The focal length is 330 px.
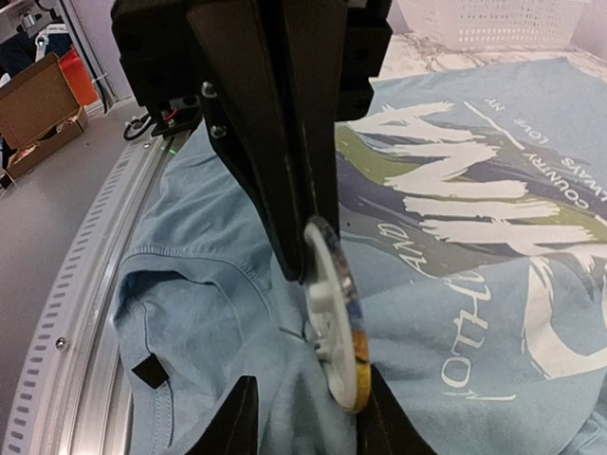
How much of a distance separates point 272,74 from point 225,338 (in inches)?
5.39

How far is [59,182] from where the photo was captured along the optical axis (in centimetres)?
41.1

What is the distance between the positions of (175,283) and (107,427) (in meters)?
0.10

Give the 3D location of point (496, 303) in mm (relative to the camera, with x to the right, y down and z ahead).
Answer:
(75, 29, 104)

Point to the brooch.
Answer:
[334,327]

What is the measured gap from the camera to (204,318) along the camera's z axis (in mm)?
180

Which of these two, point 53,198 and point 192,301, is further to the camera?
point 53,198

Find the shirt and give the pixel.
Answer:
(455, 313)

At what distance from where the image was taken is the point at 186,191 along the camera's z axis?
0.27 meters

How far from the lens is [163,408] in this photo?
0.14 m

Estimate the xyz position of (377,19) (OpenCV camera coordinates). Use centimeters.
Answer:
(3.1, -7.8, 10.5)

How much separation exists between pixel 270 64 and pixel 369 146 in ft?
0.68

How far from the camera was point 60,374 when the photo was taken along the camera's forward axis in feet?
0.57

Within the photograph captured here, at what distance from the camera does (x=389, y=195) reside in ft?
0.72

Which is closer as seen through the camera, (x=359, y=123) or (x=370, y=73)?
(x=370, y=73)

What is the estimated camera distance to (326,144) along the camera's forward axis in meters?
0.08

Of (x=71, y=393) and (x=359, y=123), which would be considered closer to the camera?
(x=71, y=393)

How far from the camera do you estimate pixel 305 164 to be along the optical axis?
7.6cm

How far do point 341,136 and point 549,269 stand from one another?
0.21m
